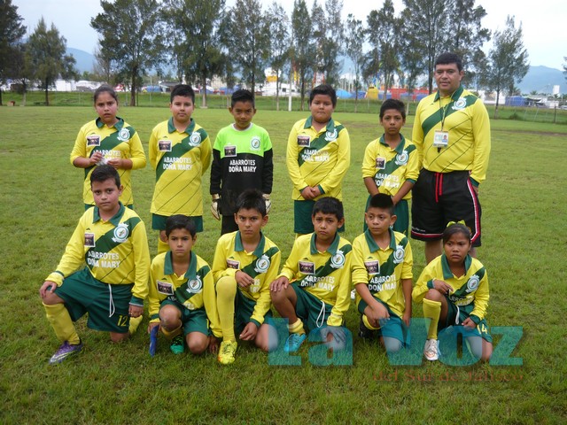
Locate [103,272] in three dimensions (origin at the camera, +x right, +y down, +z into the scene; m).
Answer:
(-1.38, 0.46, 3.46)

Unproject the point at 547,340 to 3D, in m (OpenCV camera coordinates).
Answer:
(2.09, 1.01, 3.57)

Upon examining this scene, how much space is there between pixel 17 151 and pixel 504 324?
1293 centimetres

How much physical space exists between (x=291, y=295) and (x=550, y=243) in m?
4.49

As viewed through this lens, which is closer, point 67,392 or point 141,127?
point 67,392

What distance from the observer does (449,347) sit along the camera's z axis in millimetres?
3428

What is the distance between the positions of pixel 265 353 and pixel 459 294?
1.54 m

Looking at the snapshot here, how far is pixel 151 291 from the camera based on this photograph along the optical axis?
355cm

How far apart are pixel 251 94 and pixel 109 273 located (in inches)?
77.8

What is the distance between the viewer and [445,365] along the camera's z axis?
323 centimetres

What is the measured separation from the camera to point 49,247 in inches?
218

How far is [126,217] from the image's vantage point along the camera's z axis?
3.49m

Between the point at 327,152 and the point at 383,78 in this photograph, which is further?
the point at 383,78

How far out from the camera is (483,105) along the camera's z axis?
394 cm

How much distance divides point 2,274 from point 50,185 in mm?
4795

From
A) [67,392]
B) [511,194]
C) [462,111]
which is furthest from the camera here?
[511,194]

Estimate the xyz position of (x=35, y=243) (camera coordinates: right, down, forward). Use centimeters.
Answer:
(-308, 38, 562)

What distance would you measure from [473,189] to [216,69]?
154ft

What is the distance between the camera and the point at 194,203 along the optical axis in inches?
168

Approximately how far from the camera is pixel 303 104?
158 ft

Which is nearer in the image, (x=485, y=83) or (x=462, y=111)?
(x=462, y=111)

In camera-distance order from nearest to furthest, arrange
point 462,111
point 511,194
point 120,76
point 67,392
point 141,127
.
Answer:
1. point 67,392
2. point 462,111
3. point 511,194
4. point 141,127
5. point 120,76

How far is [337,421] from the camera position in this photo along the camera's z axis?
2.60 m
